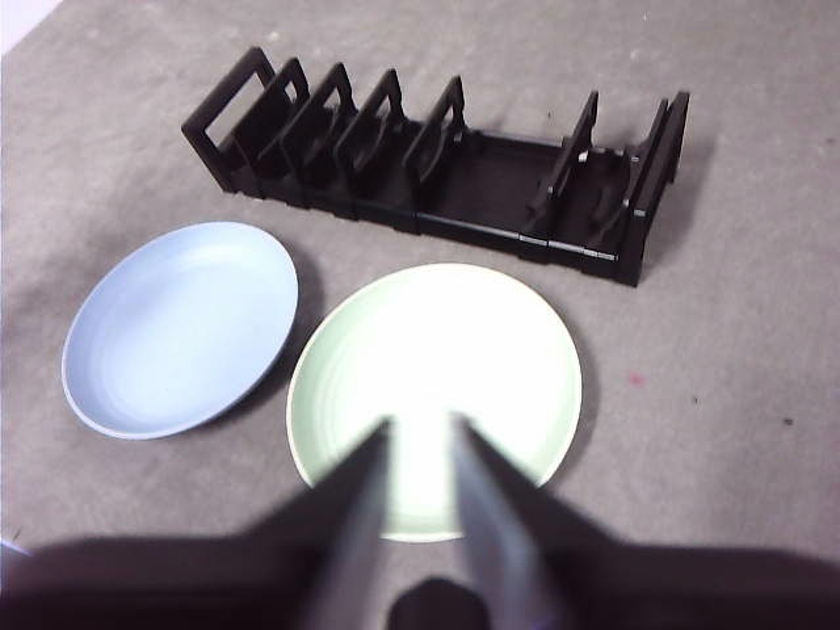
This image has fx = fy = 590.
- From where this photo was taken, how far away is the plate at (439, 341)?
- 44.4 cm
